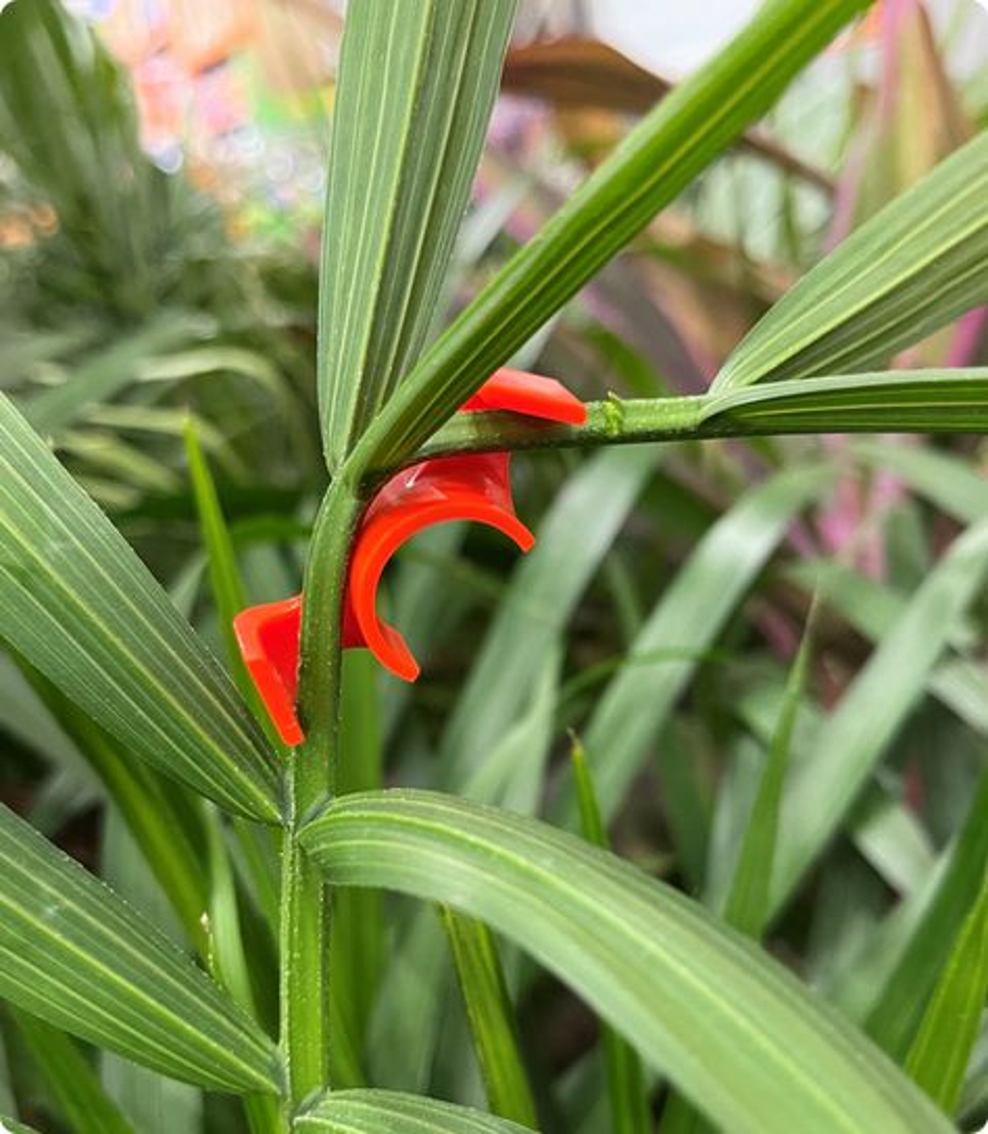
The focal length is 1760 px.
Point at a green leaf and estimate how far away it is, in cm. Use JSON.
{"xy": [686, 630], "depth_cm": 27.3}
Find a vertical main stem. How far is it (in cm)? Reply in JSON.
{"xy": [305, 799], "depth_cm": 14.1}
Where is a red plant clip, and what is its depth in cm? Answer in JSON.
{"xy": [392, 532], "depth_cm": 13.5}
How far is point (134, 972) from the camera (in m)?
0.136
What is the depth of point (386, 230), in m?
0.130
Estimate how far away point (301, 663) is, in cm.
13.8
